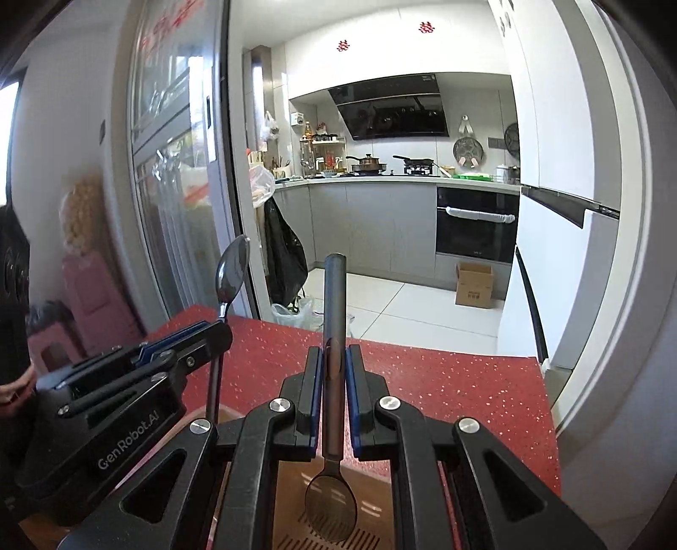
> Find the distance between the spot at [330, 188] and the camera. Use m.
approx. 1.90 m
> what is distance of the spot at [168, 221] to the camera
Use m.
approx. 0.68 m
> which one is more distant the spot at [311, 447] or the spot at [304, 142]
the spot at [304, 142]
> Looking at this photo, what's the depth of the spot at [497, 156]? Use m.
approx. 1.53 m
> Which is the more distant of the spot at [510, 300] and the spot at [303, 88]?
the spot at [303, 88]
